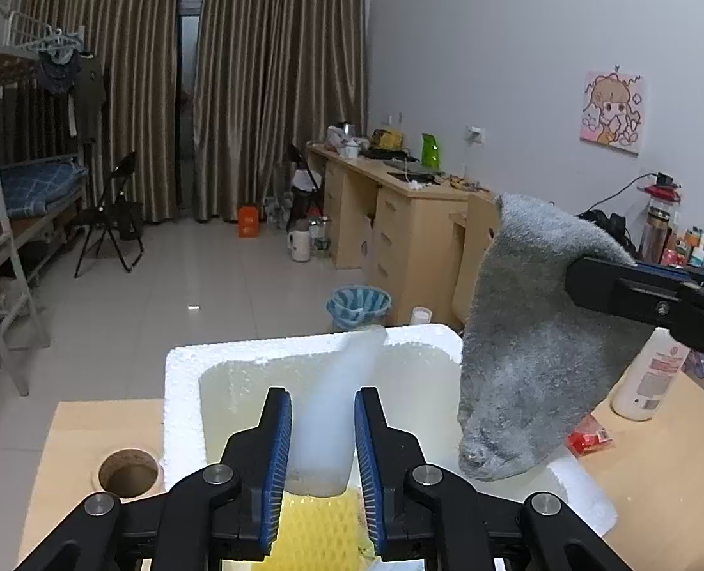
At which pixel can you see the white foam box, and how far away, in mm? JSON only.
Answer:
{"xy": [191, 396], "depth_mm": 169}

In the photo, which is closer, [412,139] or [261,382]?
[261,382]

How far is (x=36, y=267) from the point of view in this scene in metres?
1.94

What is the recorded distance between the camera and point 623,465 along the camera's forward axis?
33.2 centimetres

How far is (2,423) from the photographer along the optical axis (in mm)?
983

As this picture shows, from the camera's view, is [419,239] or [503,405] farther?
[419,239]

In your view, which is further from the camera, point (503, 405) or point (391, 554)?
point (503, 405)

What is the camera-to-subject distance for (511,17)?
151.2 centimetres

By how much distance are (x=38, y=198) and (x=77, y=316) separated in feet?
3.20

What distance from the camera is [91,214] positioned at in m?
2.15

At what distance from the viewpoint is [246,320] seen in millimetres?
1902

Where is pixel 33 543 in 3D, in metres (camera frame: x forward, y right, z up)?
(0.181, -0.247, -0.204)

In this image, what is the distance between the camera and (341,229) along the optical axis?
2.48 m

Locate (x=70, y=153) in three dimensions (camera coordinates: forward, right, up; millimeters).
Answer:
(2533, -2318, 1134)

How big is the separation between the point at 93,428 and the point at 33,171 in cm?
302.9

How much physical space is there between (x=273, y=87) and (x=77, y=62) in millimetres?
1656

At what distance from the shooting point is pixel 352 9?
2870 millimetres

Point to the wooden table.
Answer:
[671, 492]

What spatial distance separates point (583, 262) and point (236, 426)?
19.2cm
